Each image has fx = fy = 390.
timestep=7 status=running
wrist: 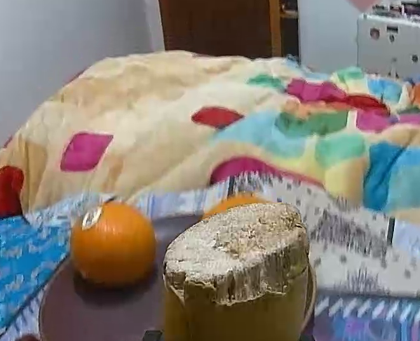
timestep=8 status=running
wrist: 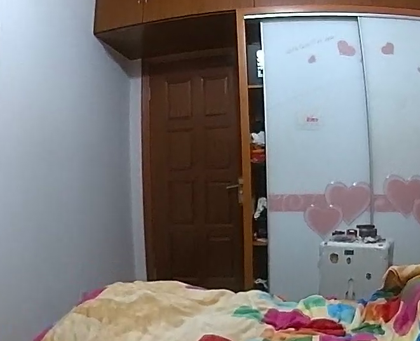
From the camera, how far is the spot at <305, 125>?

226cm

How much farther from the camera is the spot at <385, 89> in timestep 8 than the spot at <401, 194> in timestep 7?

166cm

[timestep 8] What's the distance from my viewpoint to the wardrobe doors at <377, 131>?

213cm

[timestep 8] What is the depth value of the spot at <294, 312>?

112cm

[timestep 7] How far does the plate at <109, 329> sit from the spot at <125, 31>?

247cm

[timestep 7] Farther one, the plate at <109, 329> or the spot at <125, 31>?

The spot at <125, 31>

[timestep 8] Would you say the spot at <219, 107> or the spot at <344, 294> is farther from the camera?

The spot at <219, 107>

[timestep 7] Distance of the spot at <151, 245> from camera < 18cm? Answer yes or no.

No

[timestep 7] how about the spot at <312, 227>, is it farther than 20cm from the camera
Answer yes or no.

Yes

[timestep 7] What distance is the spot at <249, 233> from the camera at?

10cm

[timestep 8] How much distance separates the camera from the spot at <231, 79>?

297cm

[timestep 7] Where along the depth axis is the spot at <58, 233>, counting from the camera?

37cm

